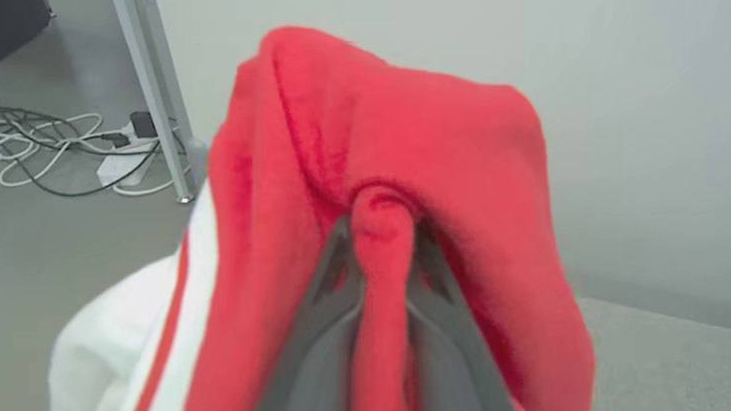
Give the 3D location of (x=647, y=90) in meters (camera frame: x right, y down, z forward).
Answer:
(0.321, -0.131, 0.532)

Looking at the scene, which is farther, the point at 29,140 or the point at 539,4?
the point at 29,140

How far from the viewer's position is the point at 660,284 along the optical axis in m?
0.70

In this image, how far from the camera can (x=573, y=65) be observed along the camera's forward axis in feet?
1.79

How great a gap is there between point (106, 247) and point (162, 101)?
328 millimetres

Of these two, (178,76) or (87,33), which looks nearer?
(178,76)

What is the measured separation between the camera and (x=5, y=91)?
1441 mm

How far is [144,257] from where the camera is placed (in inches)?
37.89

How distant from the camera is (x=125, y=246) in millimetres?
984

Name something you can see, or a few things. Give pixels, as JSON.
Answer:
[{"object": "red garment", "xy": [396, 121]}]

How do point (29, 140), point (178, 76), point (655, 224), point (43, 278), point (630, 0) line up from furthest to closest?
point (29, 140)
point (43, 278)
point (178, 76)
point (655, 224)
point (630, 0)

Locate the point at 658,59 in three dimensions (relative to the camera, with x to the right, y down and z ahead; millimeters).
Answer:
(320, -160, 508)

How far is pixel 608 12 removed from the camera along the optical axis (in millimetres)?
496

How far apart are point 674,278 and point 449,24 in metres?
0.49

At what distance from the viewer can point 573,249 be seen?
28.28 inches

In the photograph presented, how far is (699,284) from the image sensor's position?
0.68 metres

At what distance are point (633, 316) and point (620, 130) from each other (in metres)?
0.26

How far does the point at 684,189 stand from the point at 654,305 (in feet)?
0.76
